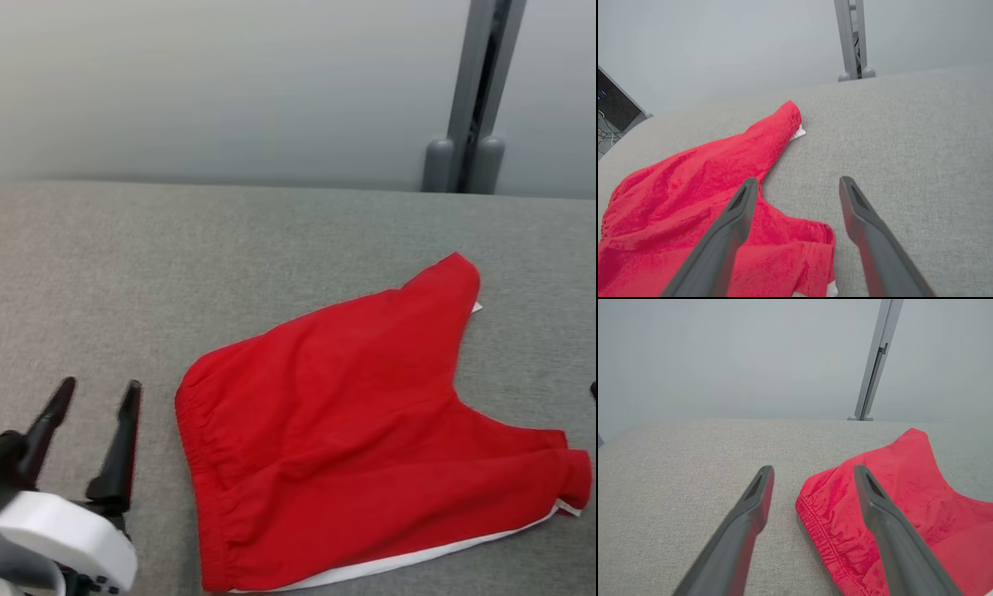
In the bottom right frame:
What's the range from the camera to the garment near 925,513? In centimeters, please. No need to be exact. It's about 22 cm away.
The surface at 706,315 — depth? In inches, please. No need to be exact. The camera is 22 in from the surface at 706,315.
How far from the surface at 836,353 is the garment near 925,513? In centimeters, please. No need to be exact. About 56 cm, straight-line.
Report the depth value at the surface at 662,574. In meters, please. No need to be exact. Roughly 0.20 m.
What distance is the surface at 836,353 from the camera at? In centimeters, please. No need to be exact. Maybe 64 cm.
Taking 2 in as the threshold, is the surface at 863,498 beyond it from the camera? Yes
